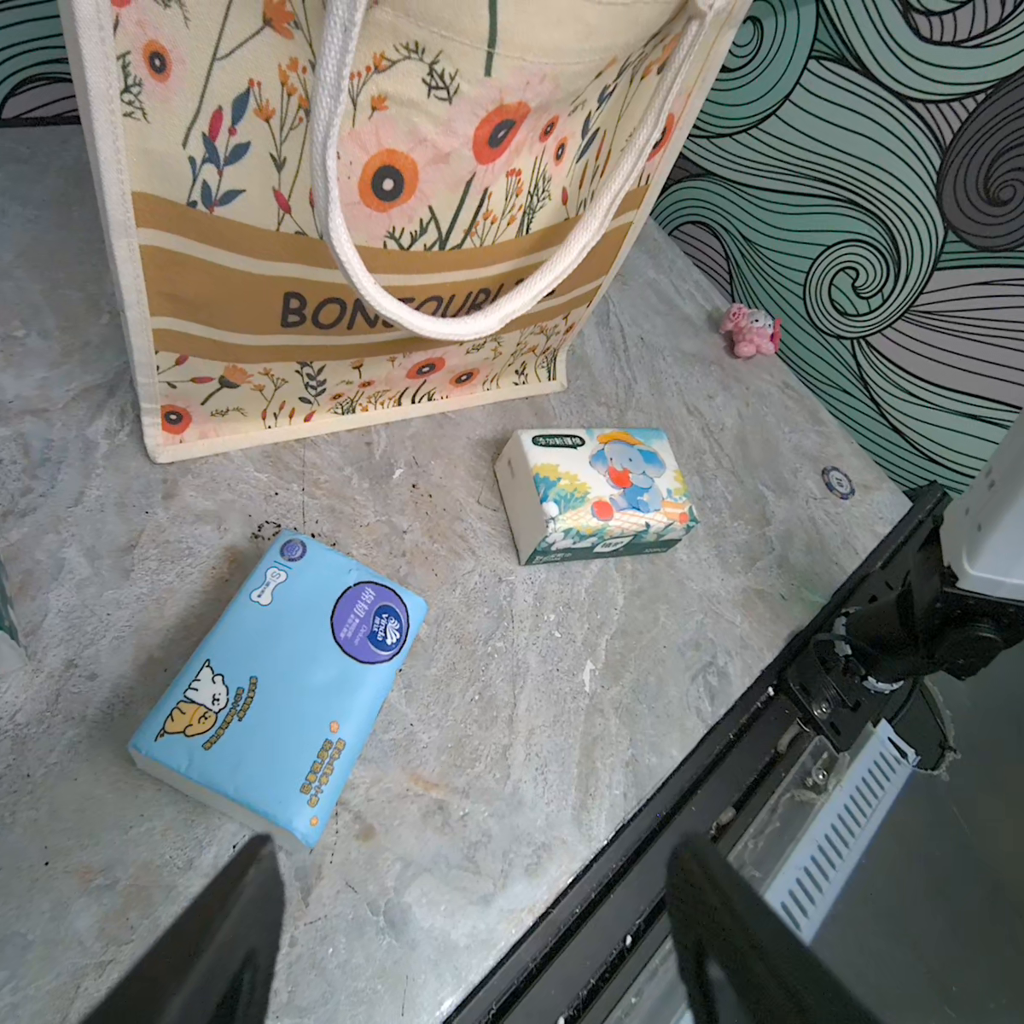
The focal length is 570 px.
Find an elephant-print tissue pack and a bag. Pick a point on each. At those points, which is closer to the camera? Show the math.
Elephant-print tissue pack: pixel (597, 499), depth: about 42.8 cm
Bag: pixel (381, 183), depth: about 27.5 cm
Depths: 27.5 < 42.8
Closer to the camera: bag
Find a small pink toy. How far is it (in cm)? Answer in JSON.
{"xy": [751, 328], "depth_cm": 66.7}
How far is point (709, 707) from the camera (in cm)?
44.8
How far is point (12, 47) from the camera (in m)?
0.488
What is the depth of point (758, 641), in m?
0.494
